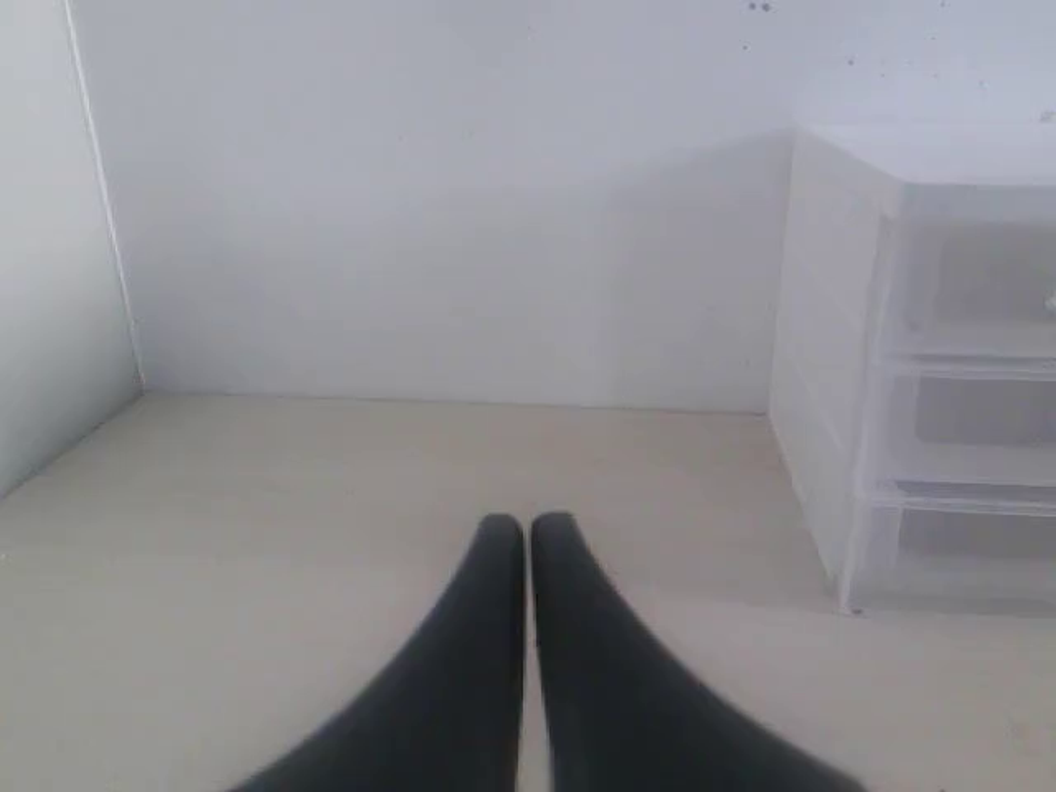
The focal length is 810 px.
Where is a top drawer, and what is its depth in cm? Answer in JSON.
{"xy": [974, 287], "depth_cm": 40.1}
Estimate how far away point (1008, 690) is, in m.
0.394
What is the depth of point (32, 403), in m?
0.618
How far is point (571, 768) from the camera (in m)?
0.059
